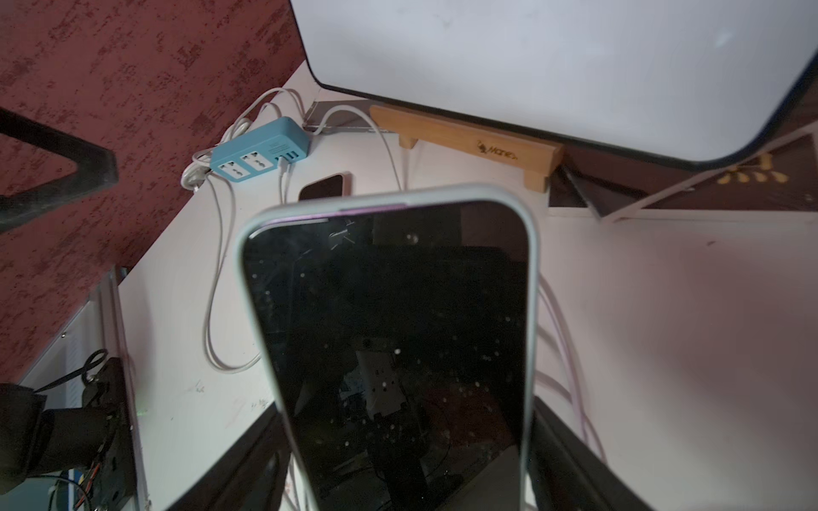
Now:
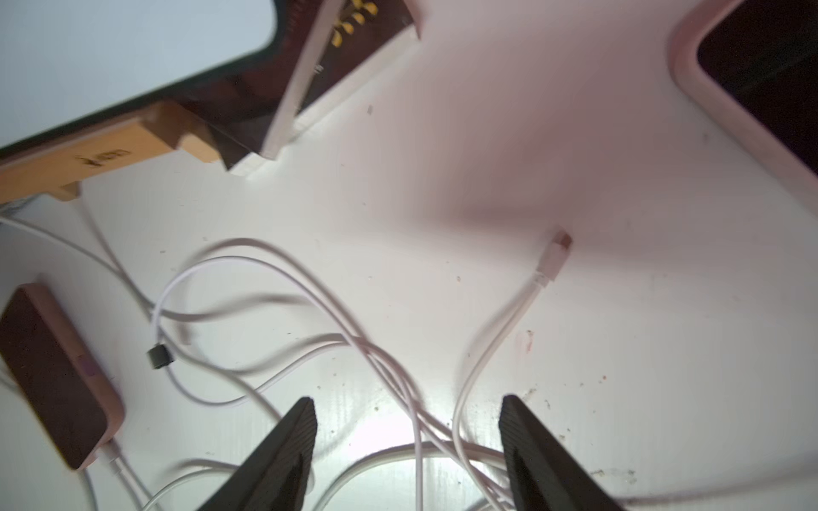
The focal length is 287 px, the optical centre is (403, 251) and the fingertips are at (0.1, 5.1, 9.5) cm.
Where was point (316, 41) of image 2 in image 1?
[707, 173]
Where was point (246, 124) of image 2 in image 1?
[605, 191]
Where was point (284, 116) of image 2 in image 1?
[639, 204]
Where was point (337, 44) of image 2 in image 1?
[721, 183]
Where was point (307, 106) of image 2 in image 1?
[660, 208]
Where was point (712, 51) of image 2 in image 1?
out of view
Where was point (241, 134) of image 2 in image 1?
[593, 194]
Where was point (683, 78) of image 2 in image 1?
out of view
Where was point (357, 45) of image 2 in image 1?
[744, 193]
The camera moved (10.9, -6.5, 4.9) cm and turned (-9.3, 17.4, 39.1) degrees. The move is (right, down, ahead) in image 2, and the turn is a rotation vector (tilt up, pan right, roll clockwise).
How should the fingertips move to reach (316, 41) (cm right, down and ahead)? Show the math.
In image 1: (707, 173)
Lens distortion: small
With the camera's turn undone = (707, 173) rotated by (9.3, -17.4, -39.1) degrees = (477, 10)
Disparity in x = 477 - 316 = 161 px
Pixels from centre = 477 - 403 = 74 px
Depth = (focal length · move right - pixels from centre · move ahead) / disparity = (287 · 10.9 - 74 · 4.9) / 161 = (3128.3 - 362.6) / 161 = 2765.7 / 161 = 17.2 cm
Right of the camera ≈ -5.2 cm
Down from the camera ≈ -11.7 cm
Offset = (right, down, depth) - fingertips = (-5.2, -11.7, 17.2) - (0.1, 5.1, 9.5) = (-5.3, -16.8, 7.7) cm
Would closing now pinch that exact spot? no
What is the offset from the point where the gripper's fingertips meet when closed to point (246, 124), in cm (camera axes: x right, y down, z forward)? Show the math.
In image 1: (605, 191)
Lens distortion: small
With the camera's turn undone = (605, 191) rotated by (9.3, -17.4, -39.1) degrees = (421, 70)
Disparity in x = 421 - 246 = 175 px
Pixels from centre = 421 - 403 = 18 px
Depth = (focal length · move right - pixels from centre · move ahead) / disparity = (287 · 10.9 - 18 · 4.9) / 175 = (3128.3 - 88.2) / 175 = 3040.1 / 175 = 17.4 cm
Right of the camera ≈ -9.6 cm
Down from the camera ≈ -7.2 cm
Offset = (right, down, depth) - fingertips = (-9.6, -7.2, 17.4) - (0.1, 5.1, 9.5) = (-9.7, -12.3, 7.9) cm
Would closing now pinch that exact spot? no
